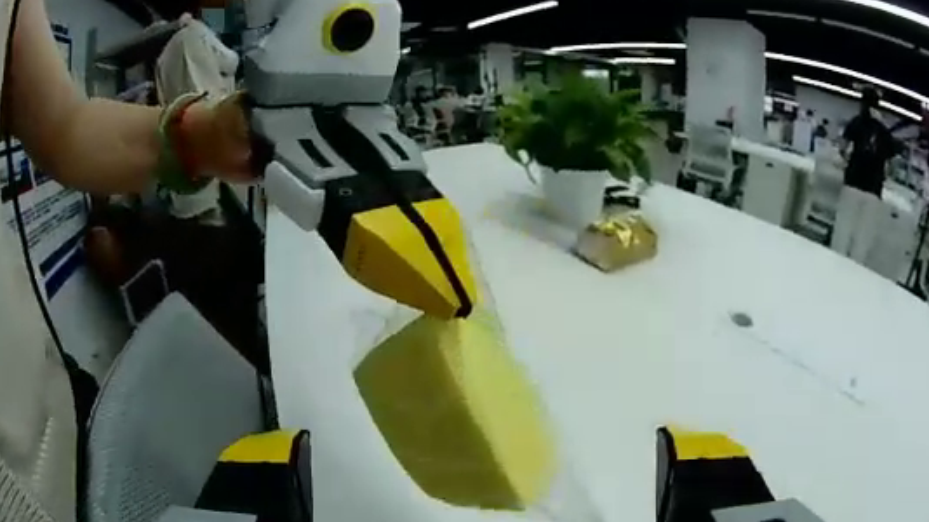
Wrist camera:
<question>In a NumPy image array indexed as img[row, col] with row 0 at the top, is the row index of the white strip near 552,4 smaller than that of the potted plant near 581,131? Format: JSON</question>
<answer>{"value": "yes"}</answer>
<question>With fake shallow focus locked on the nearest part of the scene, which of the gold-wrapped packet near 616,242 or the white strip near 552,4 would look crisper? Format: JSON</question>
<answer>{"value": "the gold-wrapped packet"}</answer>
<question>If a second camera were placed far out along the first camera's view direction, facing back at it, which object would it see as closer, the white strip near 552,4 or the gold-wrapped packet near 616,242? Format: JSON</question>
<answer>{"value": "the white strip"}</answer>
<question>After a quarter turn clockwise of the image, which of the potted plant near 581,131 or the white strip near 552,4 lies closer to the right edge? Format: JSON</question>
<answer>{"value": "the white strip"}</answer>
